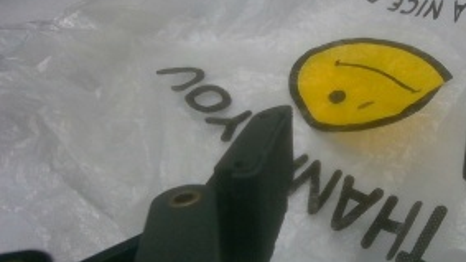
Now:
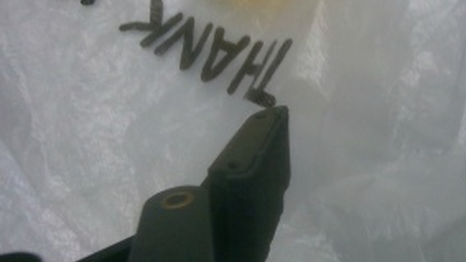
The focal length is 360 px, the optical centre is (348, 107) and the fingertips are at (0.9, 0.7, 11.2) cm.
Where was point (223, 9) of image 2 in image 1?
[352, 157]
